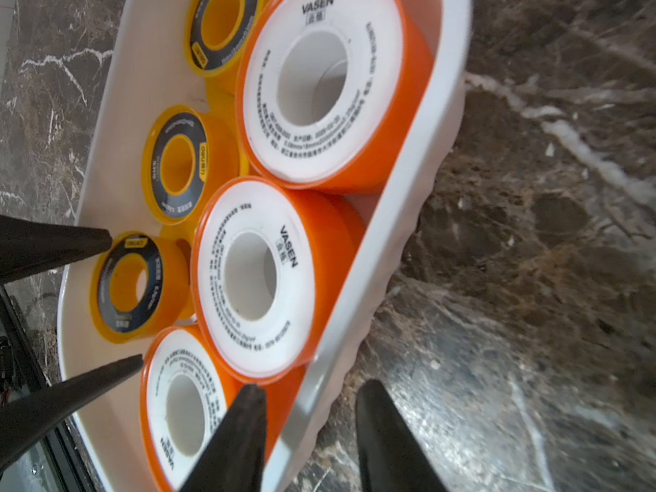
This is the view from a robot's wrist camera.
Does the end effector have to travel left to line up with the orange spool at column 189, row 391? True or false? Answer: true
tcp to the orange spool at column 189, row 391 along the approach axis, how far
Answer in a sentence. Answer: Along the tool axis, the orange spool at column 189, row 391 sits beyond the tool tip by 39 mm.
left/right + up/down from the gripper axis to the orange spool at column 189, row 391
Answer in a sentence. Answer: The in-plane displacement from the gripper axis to the orange spool at column 189, row 391 amounts to 57 mm to the left and 50 mm down.
